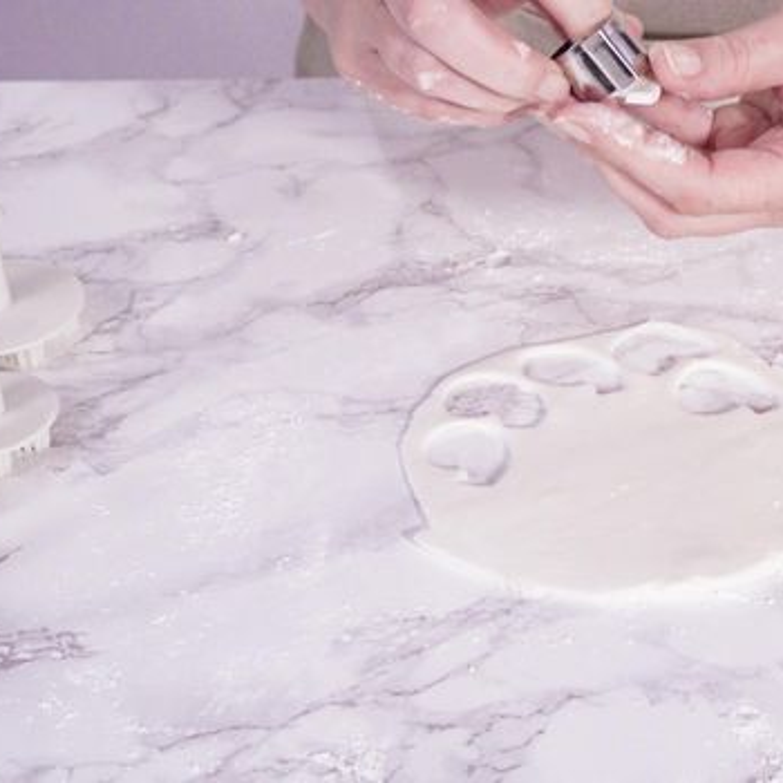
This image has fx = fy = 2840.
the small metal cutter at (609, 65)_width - 0.025 m
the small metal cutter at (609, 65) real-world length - 0.036 m
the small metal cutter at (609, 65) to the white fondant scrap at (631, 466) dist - 0.135 m
